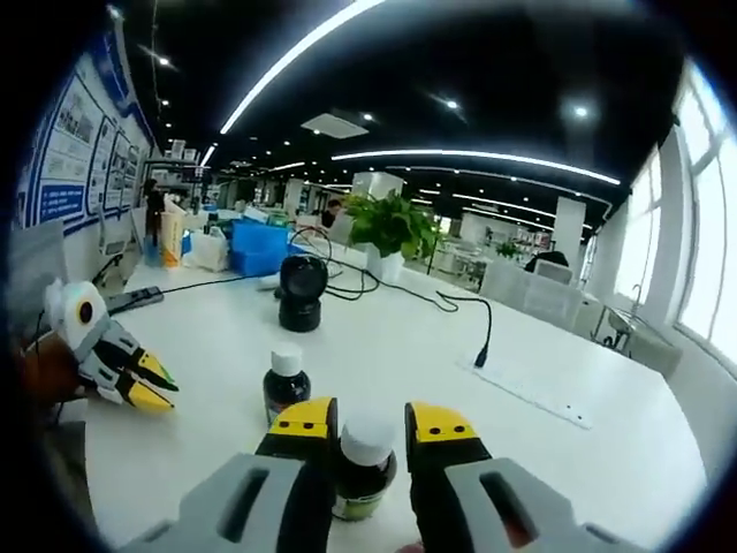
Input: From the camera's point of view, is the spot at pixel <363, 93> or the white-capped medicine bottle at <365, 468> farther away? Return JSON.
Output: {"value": "spot at pixel <363, 93>"}
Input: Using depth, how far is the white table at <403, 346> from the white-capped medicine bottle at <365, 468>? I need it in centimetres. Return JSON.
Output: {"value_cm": 34.7}
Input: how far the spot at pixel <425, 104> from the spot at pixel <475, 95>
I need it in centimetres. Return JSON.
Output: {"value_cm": 76.2}
